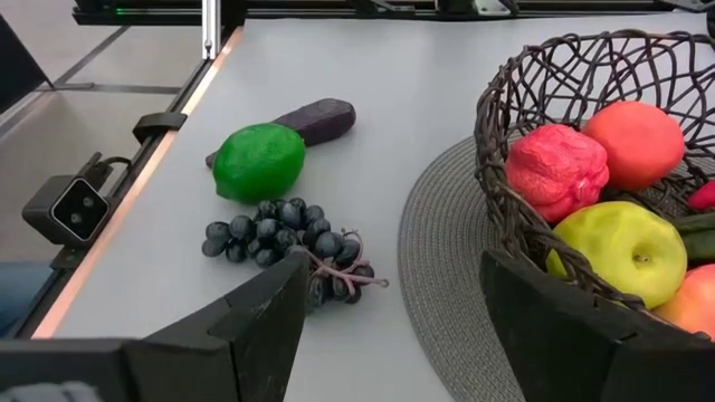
> If the green fruit near (261, 152) is to end up where the red fruit near (637, 132) is now, must it go left or right in the camera view?
right
> Which side of centre would the yellow-green fruit near (629, 241) appear on in a copy of this photo wrongly mirrored left-to-right twice, right or left?
right
> To keep the green fruit near (261, 152) from colliding with the yellow-green fruit near (629, 241), which sideways direction in the image should it not be moved, left or right?
right
> Does a leftward nudge carry the basket near (570, 76) away from the centre or toward the centre of the image?
toward the centre
> If you convert top-origin pixel y to y-up coordinates using y' = height - y, which has the smaller y', the yellow-green fruit near (629, 241) or the red fruit near (637, 132)?
the yellow-green fruit
